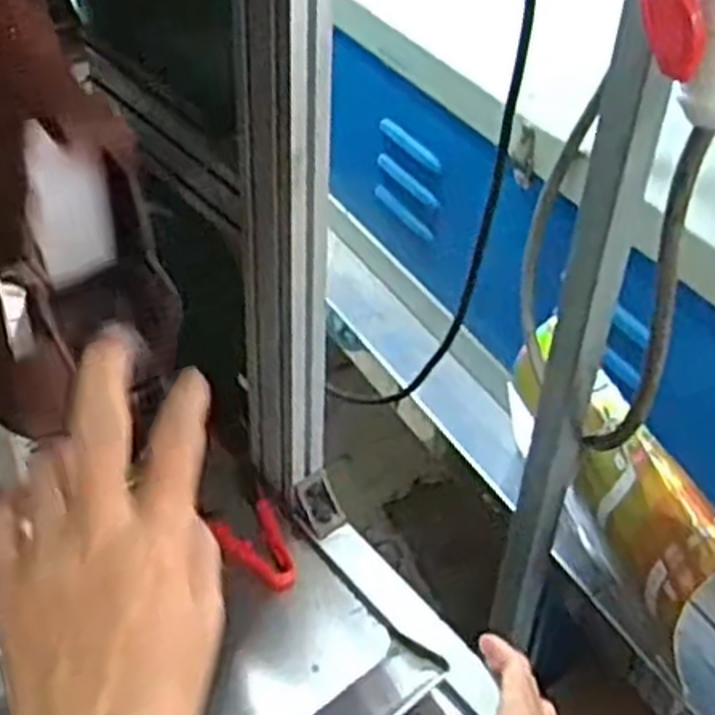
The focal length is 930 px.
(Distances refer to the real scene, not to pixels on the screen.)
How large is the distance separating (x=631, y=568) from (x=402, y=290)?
0.491 metres

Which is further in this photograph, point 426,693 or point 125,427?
point 426,693

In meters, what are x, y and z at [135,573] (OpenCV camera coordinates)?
(-0.078, 0.074, 0.342)

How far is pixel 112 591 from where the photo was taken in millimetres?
341

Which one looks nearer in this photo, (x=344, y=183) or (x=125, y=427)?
(x=125, y=427)

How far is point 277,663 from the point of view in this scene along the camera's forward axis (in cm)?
77.9

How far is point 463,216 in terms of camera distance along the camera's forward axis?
3.233 ft

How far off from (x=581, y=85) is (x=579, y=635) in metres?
0.523

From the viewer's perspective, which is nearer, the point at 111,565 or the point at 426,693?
the point at 111,565

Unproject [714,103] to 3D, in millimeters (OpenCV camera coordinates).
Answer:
(192, -137, 478)

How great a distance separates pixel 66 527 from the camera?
0.343 m

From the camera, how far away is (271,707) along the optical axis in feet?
2.536

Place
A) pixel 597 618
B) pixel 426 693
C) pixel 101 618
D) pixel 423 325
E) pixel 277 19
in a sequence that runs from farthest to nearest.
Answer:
1. pixel 423 325
2. pixel 597 618
3. pixel 426 693
4. pixel 277 19
5. pixel 101 618

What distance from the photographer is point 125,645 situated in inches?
13.35

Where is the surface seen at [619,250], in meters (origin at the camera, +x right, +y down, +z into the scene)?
(0.182, -0.075, 0.630)

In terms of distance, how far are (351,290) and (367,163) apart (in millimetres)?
173

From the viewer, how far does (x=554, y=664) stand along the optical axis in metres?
0.959

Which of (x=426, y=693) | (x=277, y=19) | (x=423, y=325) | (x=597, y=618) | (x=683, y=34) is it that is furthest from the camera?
(x=423, y=325)

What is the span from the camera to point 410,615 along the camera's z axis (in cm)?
72.4

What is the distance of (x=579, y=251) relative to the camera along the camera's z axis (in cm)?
64.8

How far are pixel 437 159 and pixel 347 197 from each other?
0.213 meters

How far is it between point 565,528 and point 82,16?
638 mm

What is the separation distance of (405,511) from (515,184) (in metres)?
1.141
